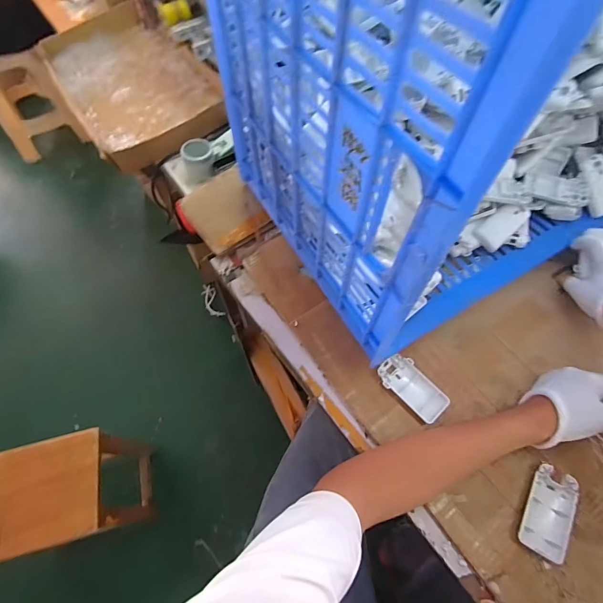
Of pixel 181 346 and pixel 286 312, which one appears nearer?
pixel 286 312

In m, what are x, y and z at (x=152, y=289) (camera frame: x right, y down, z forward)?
(-0.613, -0.048, 1.445)

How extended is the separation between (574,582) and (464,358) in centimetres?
25.7

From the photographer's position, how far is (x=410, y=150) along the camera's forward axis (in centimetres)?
24.8

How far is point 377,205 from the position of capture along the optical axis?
0.315 metres

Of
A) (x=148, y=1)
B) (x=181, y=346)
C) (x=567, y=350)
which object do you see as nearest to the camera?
(x=567, y=350)

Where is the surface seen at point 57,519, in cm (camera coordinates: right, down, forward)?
(-48.2, 43.1, 69.3)

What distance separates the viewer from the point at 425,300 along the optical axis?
48.6 cm

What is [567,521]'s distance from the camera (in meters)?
0.388

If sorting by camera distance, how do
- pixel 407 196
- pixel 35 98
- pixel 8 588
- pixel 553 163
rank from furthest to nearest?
1. pixel 35 98
2. pixel 8 588
3. pixel 553 163
4. pixel 407 196

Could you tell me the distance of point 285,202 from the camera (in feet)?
1.645

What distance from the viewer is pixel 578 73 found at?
48.8cm

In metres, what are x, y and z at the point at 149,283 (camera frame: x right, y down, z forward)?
(-0.626, -0.076, 1.442)

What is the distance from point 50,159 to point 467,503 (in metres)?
1.979

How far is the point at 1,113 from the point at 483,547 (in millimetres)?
2096

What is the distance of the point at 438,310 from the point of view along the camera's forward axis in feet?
1.607

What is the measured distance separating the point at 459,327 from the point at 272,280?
0.954ft

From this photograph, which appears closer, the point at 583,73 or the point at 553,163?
the point at 583,73

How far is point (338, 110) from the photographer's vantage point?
0.300m

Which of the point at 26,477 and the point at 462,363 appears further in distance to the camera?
the point at 26,477

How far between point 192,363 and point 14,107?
4.378ft

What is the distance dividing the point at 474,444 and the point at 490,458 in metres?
0.022

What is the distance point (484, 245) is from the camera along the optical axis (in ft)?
1.739
